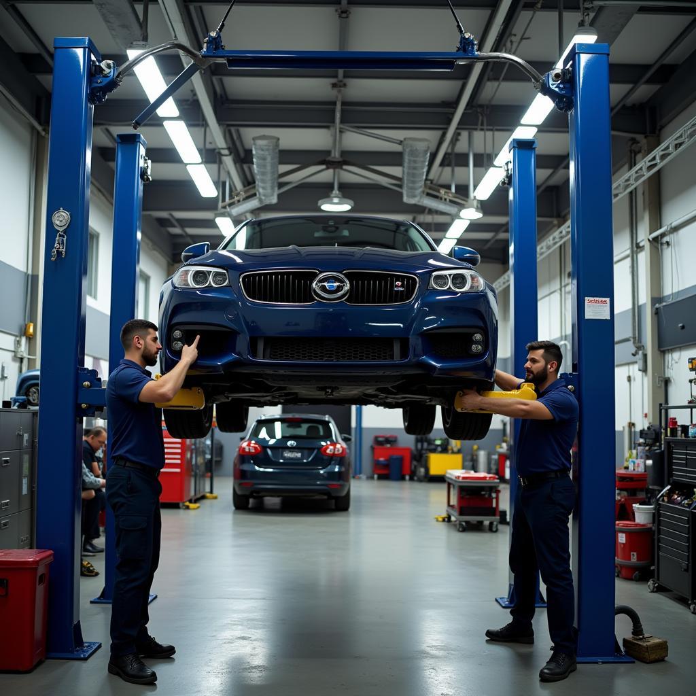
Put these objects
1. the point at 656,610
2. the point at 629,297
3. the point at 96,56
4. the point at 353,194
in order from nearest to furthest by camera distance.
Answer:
the point at 96,56
the point at 656,610
the point at 629,297
the point at 353,194

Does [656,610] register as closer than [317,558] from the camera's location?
Yes

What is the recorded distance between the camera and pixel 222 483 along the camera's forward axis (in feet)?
53.5

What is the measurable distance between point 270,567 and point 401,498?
23.7 feet

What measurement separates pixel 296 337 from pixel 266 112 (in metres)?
8.17

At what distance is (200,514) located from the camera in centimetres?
1005

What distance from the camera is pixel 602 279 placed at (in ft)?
13.3

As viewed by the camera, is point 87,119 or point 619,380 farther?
point 619,380

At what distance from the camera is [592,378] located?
3996 millimetres

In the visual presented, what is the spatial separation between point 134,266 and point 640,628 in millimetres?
3950

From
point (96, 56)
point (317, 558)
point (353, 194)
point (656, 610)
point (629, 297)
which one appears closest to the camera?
point (96, 56)

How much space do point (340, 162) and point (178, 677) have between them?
8843 millimetres

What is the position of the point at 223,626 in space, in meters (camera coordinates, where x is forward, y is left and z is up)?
(4.43, 0.75, -1.69)

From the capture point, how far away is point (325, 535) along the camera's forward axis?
27.1 feet

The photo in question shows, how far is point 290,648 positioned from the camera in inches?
158

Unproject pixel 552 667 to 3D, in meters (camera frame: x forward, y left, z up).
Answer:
(3.60, -1.01, -1.57)

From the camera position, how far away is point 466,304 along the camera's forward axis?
3445 mm

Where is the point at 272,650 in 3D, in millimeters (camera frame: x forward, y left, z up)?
(3963, 411, -1639)

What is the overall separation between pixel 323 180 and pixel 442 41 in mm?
5590

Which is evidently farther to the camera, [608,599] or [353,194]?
[353,194]

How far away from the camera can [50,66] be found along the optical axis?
9.48 metres

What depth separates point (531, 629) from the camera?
4.27m

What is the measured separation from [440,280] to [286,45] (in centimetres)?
656
